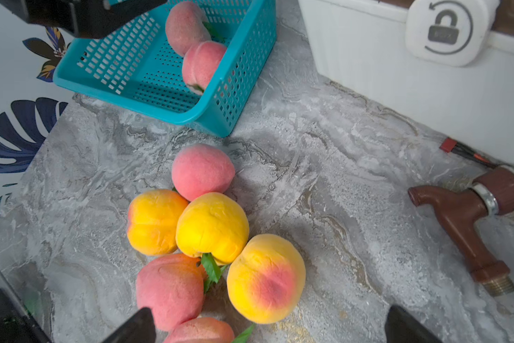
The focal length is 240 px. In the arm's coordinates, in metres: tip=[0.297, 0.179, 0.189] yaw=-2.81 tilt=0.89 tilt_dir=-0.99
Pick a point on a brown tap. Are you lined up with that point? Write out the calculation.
Brown tap: at (500, 191)
Going straight down, the gripper lands at: (322, 301)
Gap right in the picture ≈ 0.163 m
Gap up in the picture ≈ 0.084 m
Picture right, in the arm's axes = (cos(yaw), sin(yaw)) = (cos(-2.81), sin(-2.81)) = (-0.946, -0.326)
Picture up, in the arm's axes = (-sin(yaw), cos(yaw)) = (0.326, -0.946)
Move = gap right · picture right + gap up · picture up = 0.163 · (-0.946, -0.326) + 0.084 · (0.326, -0.946) = (-0.127, -0.133) m
Goal = tip + move = (0.297, 0.179) + (-0.127, -0.133) = (0.170, 0.046) m
Length of the move = √((-0.127)² + (-0.133)²) = 0.184 m
Lined up (within 0.02 m)? 0.184 ≥ 0.02, so no
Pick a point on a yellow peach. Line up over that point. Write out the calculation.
Yellow peach: at (155, 209)
Going straight down, the gripper lands at: (322, 301)
Gap right in the picture ≈ -0.185 m
Gap up in the picture ≈ 0.092 m
Picture right, in the arm's axes = (cos(yaw), sin(yaw)) = (cos(-2.81), sin(-2.81)) = (-0.946, -0.326)
Picture up, in the arm's axes = (-sin(yaw), cos(yaw)) = (0.326, -0.946)
Move = gap right · picture right + gap up · picture up = -0.185 · (-0.946, -0.326) + 0.092 · (0.326, -0.946) = (0.205, -0.027) m
Goal = tip + move = (0.297, 0.179) + (0.205, -0.027) = (0.502, 0.152) m
Length of the move = √(0.205² + (-0.027)²) = 0.207 m
Lined up already (within 0.02 m)? 0.207 ≥ 0.02, so no
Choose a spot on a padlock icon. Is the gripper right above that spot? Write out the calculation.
Padlock icon: at (442, 34)
Going straight down, the gripper lands at: (322, 301)
Gap right in the picture ≈ 0.107 m
Gap up in the picture ≈ 0.161 m
Picture right, in the arm's axes = (cos(yaw), sin(yaw)) = (cos(-2.81), sin(-2.81)) = (-0.946, -0.326)
Picture up, in the arm's axes = (-sin(yaw), cos(yaw)) = (0.326, -0.946)
Move = gap right · picture right + gap up · picture up = 0.107 · (-0.946, -0.326) + 0.161 · (0.326, -0.946) = (-0.049, -0.187) m
Goal = tip + move = (0.297, 0.179) + (-0.049, -0.187) = (0.248, -0.008) m
Length of the move = √((-0.049)² + (-0.187)²) = 0.193 m
Lined up (within 0.02 m)? 0.193 ≥ 0.02, so no
